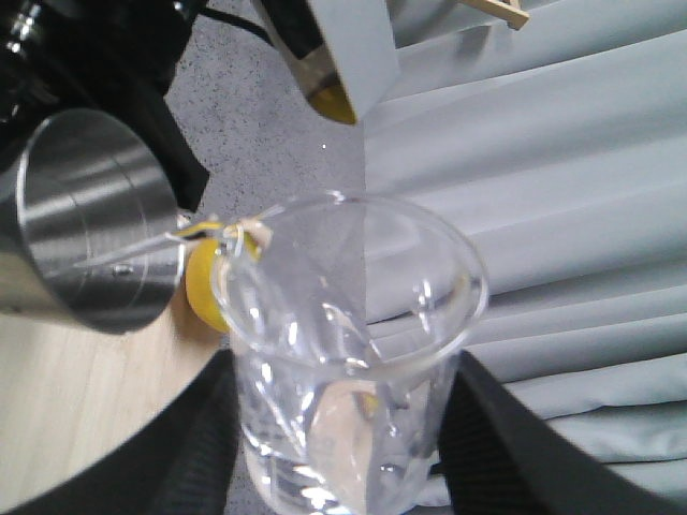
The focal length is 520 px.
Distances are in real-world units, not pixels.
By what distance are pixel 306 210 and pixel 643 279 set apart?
1.797 feet

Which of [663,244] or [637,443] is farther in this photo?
[663,244]

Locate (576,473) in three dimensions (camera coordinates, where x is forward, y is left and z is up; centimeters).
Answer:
(7.1, -3.1, -3.1)

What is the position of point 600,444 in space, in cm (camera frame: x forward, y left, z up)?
(51.1, -24.4, -19.2)

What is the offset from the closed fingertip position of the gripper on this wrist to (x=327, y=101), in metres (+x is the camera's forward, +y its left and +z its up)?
(0.035, 0.006, 0.074)

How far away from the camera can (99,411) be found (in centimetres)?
27.2

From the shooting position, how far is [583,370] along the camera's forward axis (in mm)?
572

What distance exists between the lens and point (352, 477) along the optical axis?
10.6 cm

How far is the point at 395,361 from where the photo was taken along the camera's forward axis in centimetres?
11.3

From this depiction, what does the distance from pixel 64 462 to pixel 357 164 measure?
606 mm

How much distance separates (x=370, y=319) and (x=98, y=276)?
88 millimetres

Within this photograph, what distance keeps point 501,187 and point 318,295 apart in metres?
0.657

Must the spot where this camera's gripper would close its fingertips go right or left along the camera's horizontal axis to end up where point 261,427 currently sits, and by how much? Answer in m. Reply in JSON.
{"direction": "left", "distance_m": 0.018}

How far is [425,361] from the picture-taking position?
0.311ft

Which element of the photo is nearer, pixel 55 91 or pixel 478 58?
pixel 55 91

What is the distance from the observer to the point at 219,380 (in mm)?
97

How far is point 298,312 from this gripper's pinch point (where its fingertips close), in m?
0.023

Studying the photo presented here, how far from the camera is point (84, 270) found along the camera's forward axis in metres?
0.148

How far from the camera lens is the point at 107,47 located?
0.138 m

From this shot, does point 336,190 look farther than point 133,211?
Yes

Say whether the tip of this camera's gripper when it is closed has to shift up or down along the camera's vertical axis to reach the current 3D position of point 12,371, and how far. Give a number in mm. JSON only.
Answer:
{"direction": "down", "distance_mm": 24}

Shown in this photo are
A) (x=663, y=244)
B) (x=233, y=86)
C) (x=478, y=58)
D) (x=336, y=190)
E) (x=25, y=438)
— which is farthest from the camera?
(x=478, y=58)

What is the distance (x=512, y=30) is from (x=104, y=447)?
0.770 m

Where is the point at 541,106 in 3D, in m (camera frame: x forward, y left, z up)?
(0.718, -0.264, 0.189)

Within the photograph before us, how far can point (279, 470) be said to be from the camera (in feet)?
0.368

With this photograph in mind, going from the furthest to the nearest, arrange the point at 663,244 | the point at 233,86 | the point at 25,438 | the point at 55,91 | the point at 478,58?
the point at 478,58
the point at 663,244
the point at 233,86
the point at 25,438
the point at 55,91
